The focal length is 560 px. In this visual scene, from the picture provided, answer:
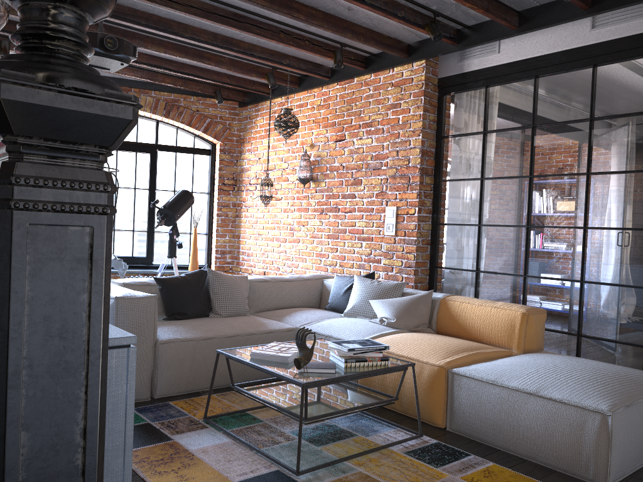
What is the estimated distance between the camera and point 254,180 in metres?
6.68

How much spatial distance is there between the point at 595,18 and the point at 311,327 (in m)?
2.92

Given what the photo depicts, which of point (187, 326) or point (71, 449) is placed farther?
point (187, 326)

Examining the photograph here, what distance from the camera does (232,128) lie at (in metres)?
6.93

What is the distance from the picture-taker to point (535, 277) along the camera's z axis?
4.12 metres

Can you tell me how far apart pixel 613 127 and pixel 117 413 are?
3.68 metres

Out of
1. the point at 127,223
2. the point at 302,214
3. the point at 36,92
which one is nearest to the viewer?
the point at 36,92

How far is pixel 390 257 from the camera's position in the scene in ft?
16.3

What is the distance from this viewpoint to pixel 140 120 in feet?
139

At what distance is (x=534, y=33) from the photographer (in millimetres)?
4145

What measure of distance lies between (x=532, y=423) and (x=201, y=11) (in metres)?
3.49

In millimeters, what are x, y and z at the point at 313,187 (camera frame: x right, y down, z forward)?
(-89, -600, 5832)

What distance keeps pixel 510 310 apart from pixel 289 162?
10.7 ft

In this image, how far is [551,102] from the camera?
407 centimetres

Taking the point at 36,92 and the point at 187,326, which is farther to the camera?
the point at 187,326

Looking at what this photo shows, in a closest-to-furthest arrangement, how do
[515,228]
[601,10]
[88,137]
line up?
[88,137] → [601,10] → [515,228]

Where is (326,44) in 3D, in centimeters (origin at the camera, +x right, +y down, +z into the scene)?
(5, -175, 486)

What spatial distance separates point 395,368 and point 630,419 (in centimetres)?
110

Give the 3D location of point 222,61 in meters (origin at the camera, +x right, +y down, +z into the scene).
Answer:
(-0.95, -1.76, 5.37)

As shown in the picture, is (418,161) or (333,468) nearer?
(333,468)

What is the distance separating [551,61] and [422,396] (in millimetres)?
2607

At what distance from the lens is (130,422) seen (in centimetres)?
119

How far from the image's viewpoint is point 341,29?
14.1ft
